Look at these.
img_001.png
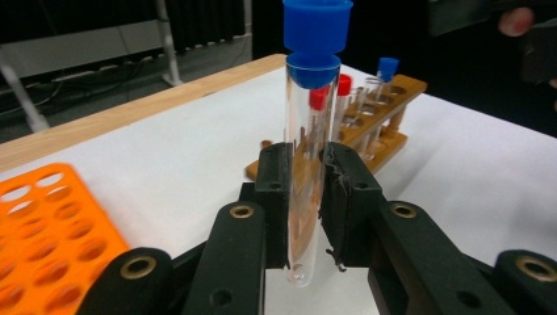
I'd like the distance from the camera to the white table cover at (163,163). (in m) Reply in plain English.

Maybe 0.320 meters.

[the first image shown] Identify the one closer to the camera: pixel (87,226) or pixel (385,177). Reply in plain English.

Pixel (87,226), it seems.

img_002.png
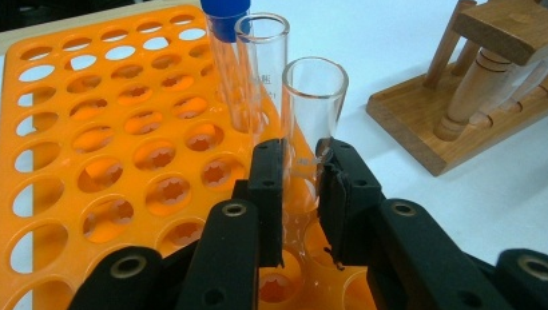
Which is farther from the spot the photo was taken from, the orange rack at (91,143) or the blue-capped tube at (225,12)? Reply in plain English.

The farther one is the orange rack.

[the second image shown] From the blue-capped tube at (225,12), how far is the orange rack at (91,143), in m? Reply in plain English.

Roughly 0.092 meters.

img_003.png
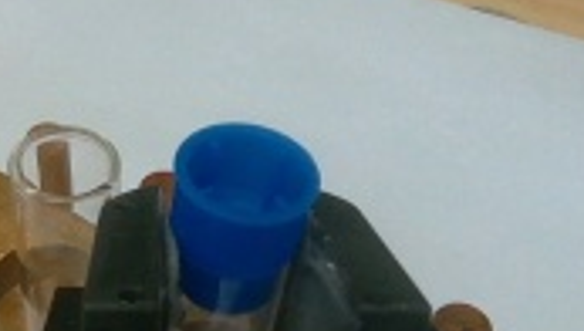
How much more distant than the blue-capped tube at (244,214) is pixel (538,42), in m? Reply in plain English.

Roughly 0.258 meters farther from the camera.

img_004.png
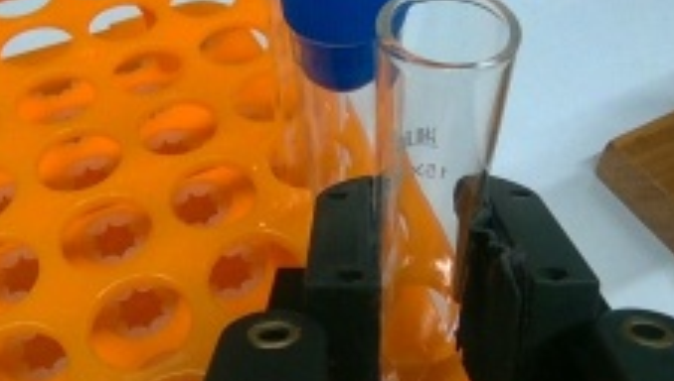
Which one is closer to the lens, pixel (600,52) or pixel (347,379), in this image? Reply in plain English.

Pixel (347,379), it seems.

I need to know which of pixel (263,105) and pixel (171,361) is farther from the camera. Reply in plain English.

Looks like pixel (263,105).

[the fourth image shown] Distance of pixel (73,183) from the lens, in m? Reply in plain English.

I'd estimate 0.145 meters.

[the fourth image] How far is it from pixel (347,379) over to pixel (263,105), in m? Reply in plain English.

About 0.093 meters apart.

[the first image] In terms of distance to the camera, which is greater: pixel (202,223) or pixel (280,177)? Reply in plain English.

That's pixel (202,223).

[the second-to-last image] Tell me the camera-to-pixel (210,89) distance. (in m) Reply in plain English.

0.285 meters or so.

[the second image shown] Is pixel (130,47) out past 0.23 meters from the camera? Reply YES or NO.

NO.

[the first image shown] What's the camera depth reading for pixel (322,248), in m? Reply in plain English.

Approximately 0.244 meters.

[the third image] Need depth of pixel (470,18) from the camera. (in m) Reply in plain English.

About 0.337 meters.

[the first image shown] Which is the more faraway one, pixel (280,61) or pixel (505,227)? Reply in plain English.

Pixel (280,61) is farther.

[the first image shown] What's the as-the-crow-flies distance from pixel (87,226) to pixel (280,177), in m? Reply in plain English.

0.182 meters or so.

